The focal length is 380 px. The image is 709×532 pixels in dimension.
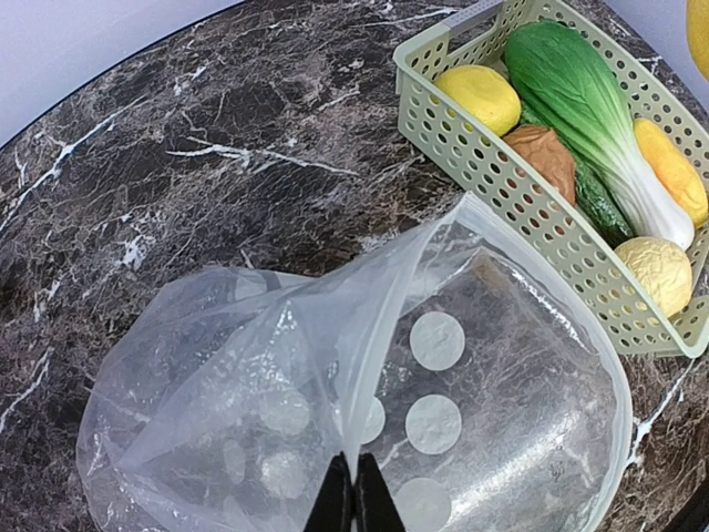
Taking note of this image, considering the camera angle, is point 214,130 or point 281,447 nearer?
point 281,447

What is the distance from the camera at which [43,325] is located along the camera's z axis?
0.847ft

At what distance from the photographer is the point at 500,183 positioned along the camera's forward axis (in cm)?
23.7

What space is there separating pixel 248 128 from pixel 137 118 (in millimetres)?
122

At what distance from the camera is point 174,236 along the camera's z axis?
28.0cm

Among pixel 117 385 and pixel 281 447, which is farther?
pixel 117 385

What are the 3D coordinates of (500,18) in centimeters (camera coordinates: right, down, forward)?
(13.8, -22.1, 26.9)

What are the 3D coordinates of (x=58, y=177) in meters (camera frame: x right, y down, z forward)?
(-0.288, -0.090, 0.299)

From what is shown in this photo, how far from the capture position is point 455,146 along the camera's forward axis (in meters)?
0.251

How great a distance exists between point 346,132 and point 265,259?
12.6 cm

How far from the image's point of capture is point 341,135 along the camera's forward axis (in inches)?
11.96

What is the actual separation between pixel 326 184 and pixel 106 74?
30.5cm

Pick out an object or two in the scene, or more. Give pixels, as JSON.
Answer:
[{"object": "bag", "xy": [487, 399]}, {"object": "whitish zipper", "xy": [390, 321]}]

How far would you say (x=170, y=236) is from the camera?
28.0 cm

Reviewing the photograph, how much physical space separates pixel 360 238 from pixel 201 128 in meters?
0.177

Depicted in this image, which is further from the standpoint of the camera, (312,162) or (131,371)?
(312,162)

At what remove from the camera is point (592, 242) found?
0.196 metres

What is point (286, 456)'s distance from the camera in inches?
7.45
